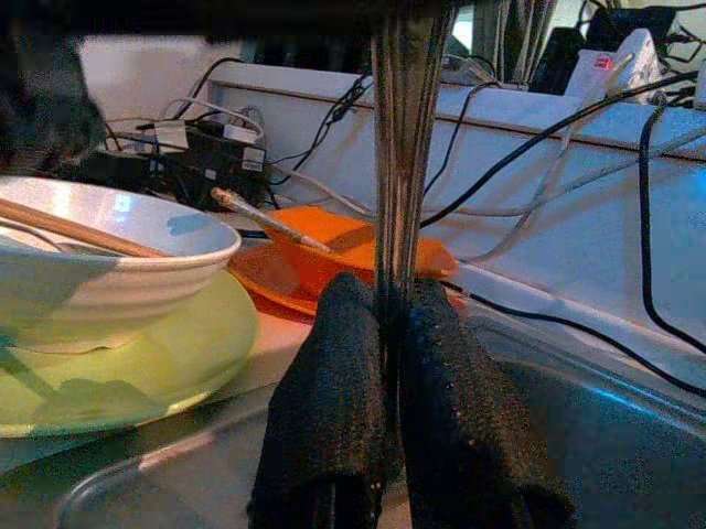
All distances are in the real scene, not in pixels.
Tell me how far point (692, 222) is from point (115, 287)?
0.439 m

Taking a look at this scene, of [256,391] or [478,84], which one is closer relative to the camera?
[256,391]

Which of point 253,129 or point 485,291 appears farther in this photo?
point 253,129

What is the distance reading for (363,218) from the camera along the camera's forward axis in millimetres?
595

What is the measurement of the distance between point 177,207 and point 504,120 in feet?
1.140

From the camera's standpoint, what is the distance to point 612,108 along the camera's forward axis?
1.344 ft

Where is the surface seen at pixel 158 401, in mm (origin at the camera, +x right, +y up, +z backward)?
(-82, -61, -186)

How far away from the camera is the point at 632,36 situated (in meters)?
0.422

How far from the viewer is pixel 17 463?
15.7cm

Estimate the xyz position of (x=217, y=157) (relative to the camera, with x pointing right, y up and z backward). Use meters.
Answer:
(-0.199, 0.150, -0.654)

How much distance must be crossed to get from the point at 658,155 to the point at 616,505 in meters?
0.289

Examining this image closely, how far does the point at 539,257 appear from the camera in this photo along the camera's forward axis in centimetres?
46.8

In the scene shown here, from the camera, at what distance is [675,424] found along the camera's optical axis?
33.4 centimetres

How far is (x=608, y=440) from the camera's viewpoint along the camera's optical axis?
35.3 cm

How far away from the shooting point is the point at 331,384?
0.204ft

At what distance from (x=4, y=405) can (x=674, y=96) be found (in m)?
0.580

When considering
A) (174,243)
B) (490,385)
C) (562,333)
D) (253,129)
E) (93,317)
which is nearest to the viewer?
(490,385)

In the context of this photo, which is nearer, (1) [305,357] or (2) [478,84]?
(1) [305,357]

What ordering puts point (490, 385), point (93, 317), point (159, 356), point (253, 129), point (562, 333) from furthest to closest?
point (253, 129) → point (562, 333) → point (159, 356) → point (93, 317) → point (490, 385)

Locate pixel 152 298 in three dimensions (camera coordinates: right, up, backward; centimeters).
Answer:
(-8.9, -1.8, -19.7)

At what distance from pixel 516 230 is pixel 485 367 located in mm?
441

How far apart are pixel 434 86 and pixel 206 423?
0.181 meters

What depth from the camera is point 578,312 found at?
446 millimetres
